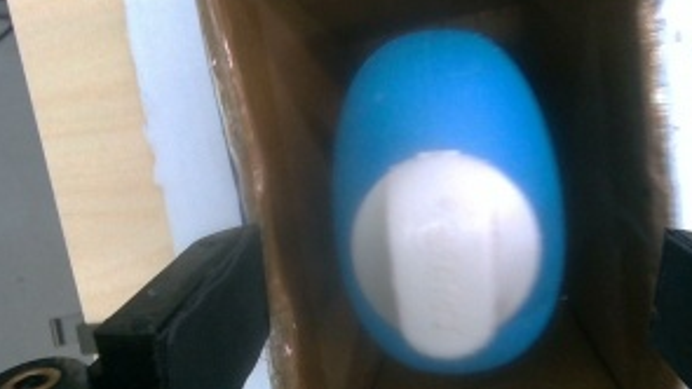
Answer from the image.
<question>What does the white cap measure across?</question>
<answer>3.2 cm</answer>
<question>What's the camera's distance to the white cap?</question>
<answer>8.2 cm</answer>
